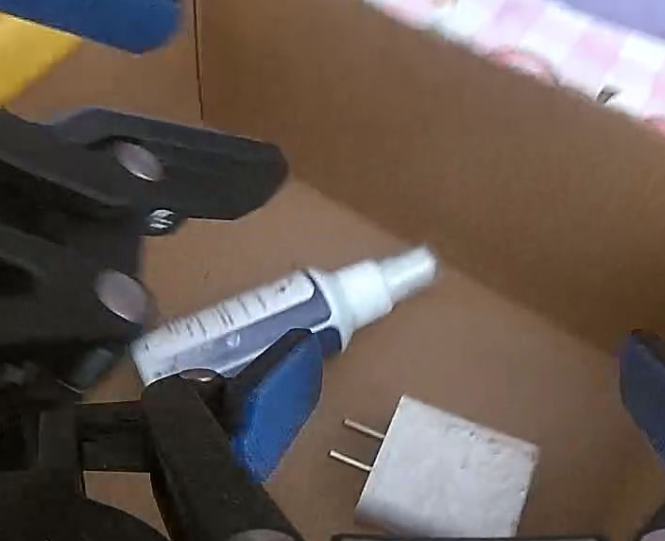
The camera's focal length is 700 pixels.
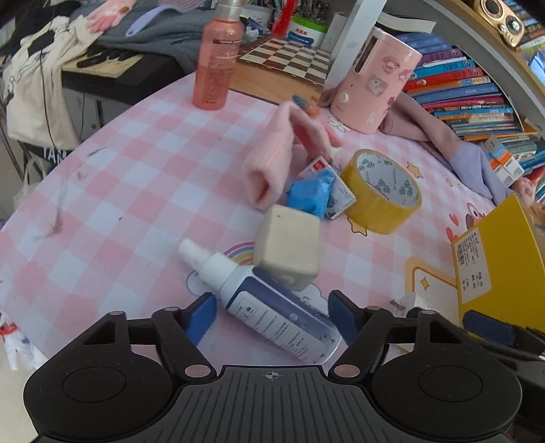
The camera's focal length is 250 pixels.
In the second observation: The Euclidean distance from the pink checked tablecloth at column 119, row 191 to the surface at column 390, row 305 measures 25.6 cm.
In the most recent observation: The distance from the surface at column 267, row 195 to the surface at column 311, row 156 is 7.1 cm.
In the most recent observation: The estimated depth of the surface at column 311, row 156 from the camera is 23.2 cm.
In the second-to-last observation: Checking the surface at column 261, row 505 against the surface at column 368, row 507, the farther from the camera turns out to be the surface at column 368, row 507.
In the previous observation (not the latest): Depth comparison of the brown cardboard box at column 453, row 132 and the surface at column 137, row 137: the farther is the brown cardboard box at column 453, row 132.
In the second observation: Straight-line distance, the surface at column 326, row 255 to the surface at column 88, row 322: 19.2 cm.
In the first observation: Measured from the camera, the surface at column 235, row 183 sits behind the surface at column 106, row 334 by 5.8 cm.
